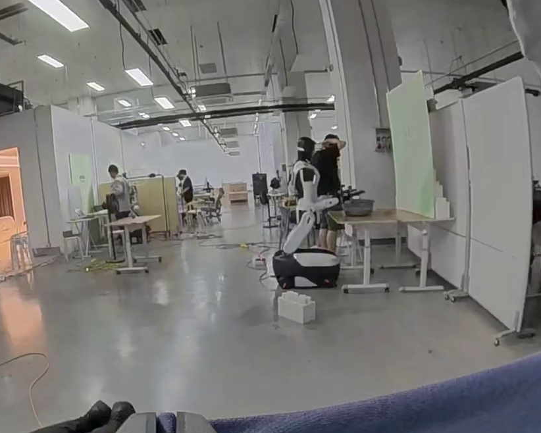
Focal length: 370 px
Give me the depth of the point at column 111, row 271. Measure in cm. 498.5 centimetres
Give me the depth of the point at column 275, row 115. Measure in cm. 713.2 centimetres
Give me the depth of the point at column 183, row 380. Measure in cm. 212.4 centimetres
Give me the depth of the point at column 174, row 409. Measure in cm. 179.2 centimetres
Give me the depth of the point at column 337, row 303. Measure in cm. 349.0 centimetres
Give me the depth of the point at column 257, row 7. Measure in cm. 643.3 centimetres
